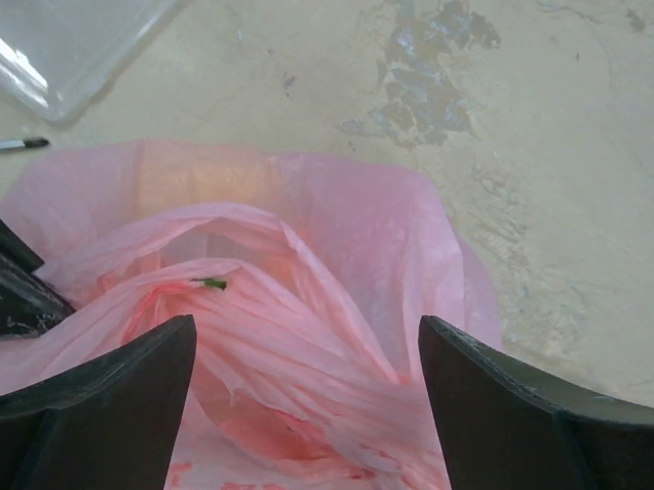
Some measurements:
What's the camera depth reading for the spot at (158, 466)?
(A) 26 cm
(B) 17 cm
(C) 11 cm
(C)
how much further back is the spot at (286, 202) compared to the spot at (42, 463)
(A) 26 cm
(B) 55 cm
(A)
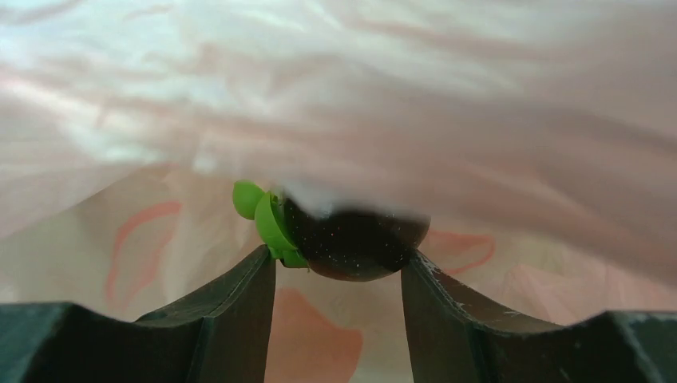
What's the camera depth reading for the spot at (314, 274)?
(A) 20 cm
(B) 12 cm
(A)
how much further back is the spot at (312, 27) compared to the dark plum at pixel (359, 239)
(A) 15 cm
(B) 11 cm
(B)
